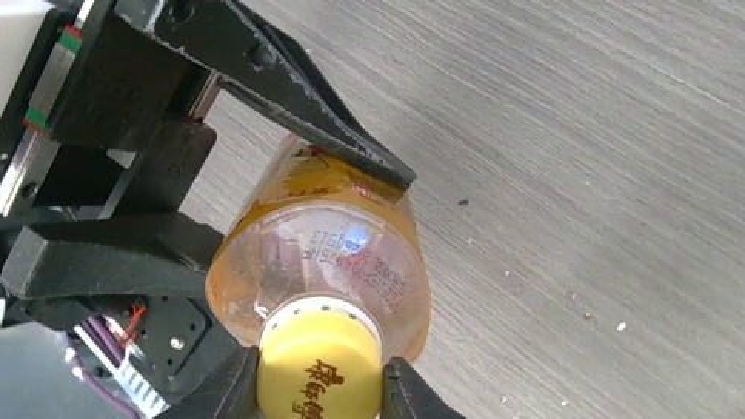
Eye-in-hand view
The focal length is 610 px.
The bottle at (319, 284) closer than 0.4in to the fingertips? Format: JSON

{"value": false}

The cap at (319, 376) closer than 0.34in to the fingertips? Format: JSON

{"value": false}

